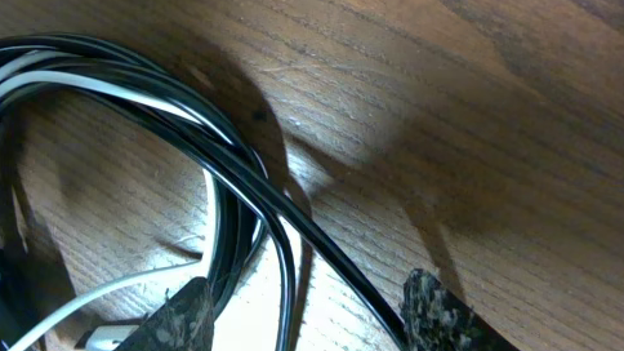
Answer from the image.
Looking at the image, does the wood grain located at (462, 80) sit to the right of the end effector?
Yes
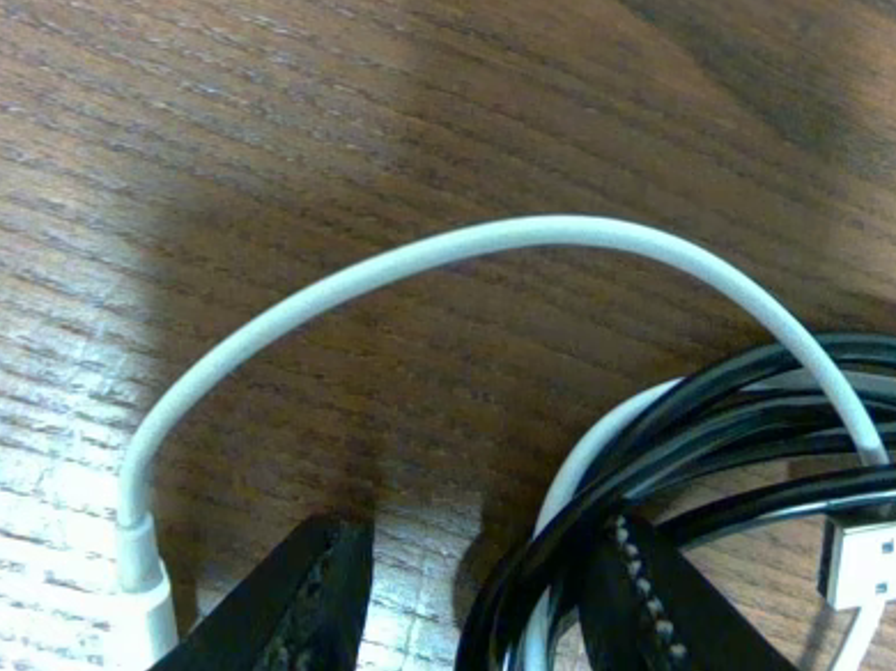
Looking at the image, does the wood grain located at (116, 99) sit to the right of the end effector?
No
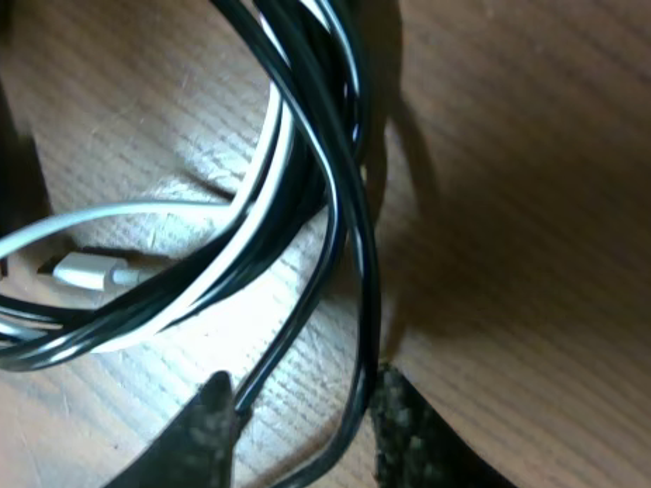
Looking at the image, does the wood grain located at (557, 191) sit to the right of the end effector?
Yes
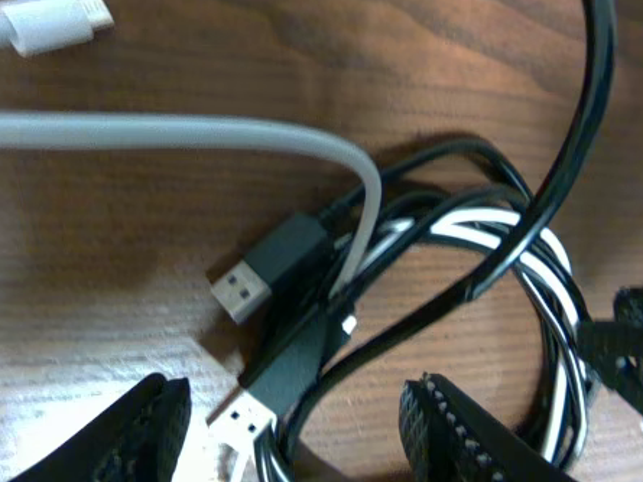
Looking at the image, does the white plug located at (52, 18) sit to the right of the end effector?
No
